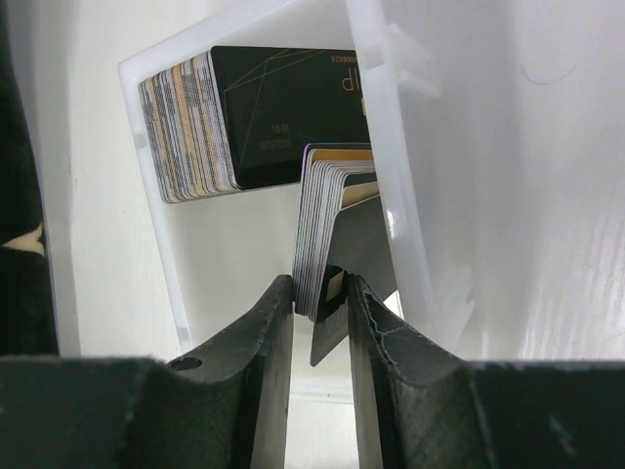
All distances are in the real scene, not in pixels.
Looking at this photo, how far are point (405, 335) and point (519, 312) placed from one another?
12.9 cm

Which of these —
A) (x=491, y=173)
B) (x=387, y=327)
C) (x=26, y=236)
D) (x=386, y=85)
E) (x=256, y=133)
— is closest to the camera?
(x=387, y=327)

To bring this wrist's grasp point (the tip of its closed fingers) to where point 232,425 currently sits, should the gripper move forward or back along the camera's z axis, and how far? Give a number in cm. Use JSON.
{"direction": "back", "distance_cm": 9.5}

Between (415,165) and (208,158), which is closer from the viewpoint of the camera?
(208,158)

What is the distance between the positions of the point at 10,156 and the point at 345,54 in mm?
301

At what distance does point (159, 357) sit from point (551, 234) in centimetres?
28.4

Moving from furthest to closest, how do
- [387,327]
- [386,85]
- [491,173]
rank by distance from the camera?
1. [491,173]
2. [386,85]
3. [387,327]

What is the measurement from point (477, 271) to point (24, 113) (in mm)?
376

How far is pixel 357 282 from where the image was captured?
0.432 ft

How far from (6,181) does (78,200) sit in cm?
5.7

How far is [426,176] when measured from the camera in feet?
0.67

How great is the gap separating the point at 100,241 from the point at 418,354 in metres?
0.32

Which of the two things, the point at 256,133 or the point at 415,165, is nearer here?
the point at 256,133

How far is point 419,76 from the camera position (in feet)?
0.65

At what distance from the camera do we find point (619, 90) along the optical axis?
0.527ft

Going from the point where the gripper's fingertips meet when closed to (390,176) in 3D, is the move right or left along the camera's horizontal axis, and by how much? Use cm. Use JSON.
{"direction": "right", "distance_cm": 2.4}

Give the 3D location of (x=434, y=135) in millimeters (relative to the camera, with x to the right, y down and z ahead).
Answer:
(58, -47, 199)

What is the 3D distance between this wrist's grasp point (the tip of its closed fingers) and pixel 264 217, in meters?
0.10

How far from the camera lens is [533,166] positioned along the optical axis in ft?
0.59

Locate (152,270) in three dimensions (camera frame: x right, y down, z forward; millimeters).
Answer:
(-118, 26, 315)

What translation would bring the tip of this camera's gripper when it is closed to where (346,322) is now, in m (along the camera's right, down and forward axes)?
(0.010, 0.016, 0.010)

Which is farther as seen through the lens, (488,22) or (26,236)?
(26,236)

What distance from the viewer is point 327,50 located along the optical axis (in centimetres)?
18.3

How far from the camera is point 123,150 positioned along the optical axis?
0.31 metres

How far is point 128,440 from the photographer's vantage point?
31mm

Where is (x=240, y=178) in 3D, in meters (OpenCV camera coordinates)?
(-0.027, -0.021, 0.160)

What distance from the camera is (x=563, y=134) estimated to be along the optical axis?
172 millimetres
